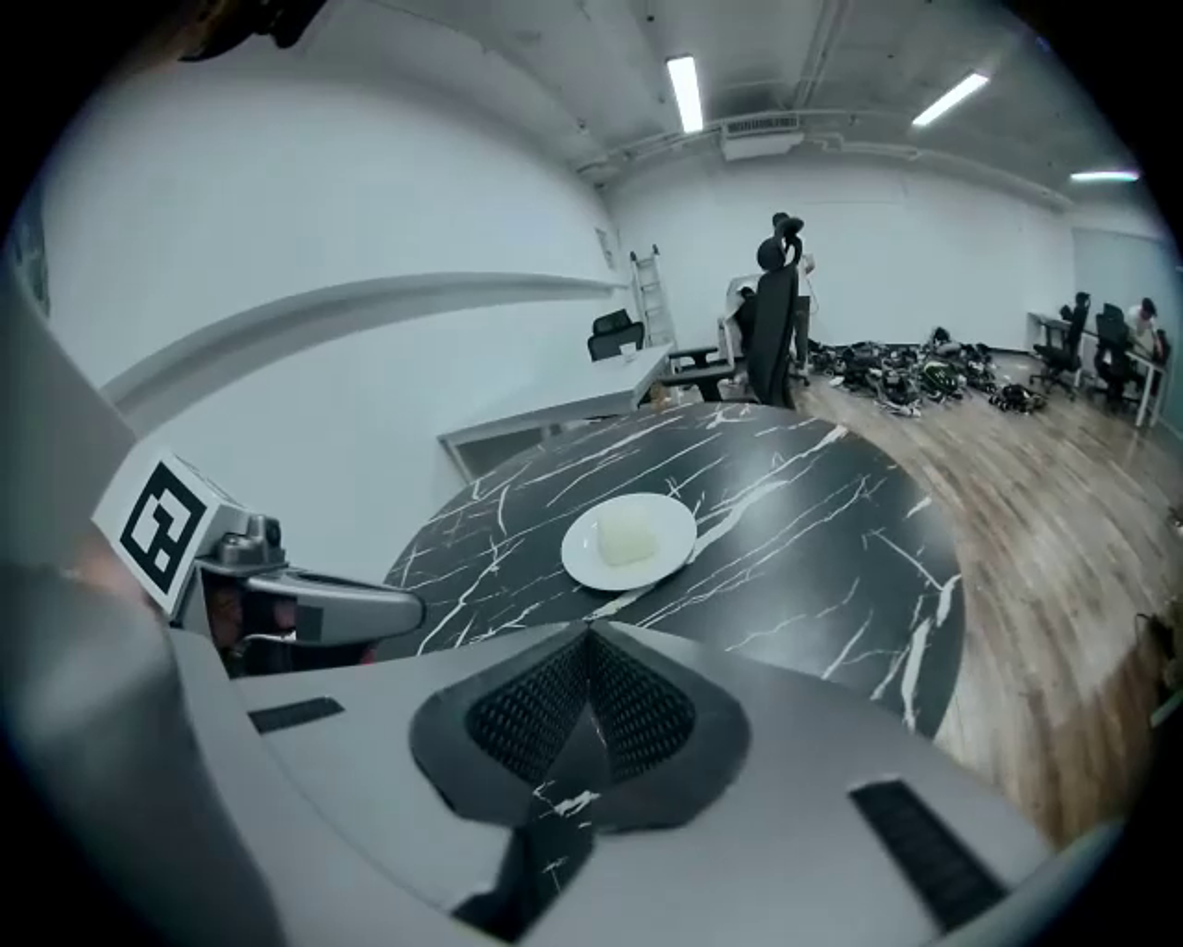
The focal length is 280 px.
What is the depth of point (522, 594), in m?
0.288
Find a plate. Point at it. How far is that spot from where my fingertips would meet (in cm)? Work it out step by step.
Where the fingertips would meet: pixel (573, 609), depth ≈ 10.7 cm
Plate: pixel (586, 555), depth ≈ 30.9 cm
Forward = object depth - fingertip depth = 30.9 - 10.7 = 20.2 cm
Right of the fingertips ≈ 0.2 cm
Down from the fingertips ≈ 3.5 cm
Straight-line distance = √(forward² + right² + down²) = √(20.2² + 0.2² + 3.5²) = 20.5 cm
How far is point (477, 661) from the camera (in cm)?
6.6
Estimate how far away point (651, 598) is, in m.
0.238
